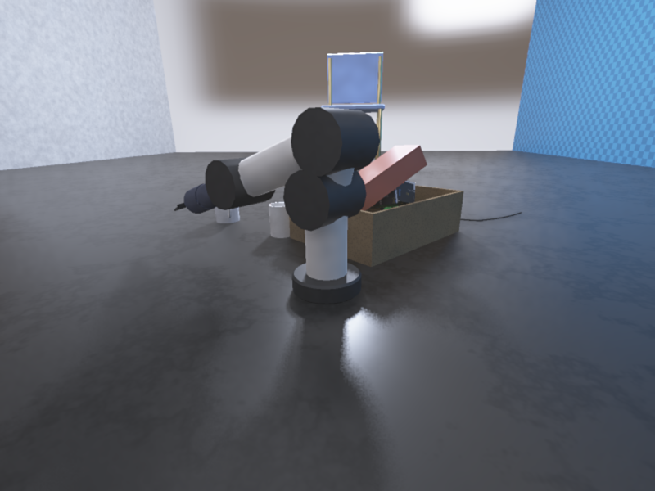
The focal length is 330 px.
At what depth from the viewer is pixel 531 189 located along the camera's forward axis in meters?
1.675

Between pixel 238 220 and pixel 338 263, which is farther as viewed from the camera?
pixel 238 220

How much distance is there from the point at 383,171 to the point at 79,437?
28.64 inches

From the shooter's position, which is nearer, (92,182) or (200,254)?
(200,254)

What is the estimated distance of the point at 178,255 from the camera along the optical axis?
813 millimetres

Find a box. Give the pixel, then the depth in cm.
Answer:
[390, 172], 83.0 cm

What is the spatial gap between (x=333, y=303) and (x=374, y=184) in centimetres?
36.7

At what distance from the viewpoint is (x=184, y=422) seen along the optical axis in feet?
1.121

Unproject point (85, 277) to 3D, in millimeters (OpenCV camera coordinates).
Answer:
(-508, 66, 696)

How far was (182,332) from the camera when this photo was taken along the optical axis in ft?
1.630

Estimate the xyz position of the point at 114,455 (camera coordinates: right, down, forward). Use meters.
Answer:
(-0.198, 0.195, 0.307)

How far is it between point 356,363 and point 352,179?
296 mm

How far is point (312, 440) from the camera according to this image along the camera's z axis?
32.0cm

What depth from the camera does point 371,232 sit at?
709 mm

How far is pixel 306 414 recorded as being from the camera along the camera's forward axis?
350mm

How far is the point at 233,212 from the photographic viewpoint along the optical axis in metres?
1.104

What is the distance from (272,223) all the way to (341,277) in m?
0.406

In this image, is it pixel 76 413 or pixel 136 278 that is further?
pixel 136 278

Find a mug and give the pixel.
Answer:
[279, 220]
